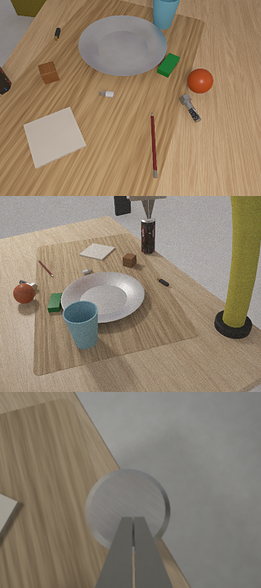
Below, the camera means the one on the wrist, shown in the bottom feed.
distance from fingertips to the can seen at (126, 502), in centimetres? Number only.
1.5
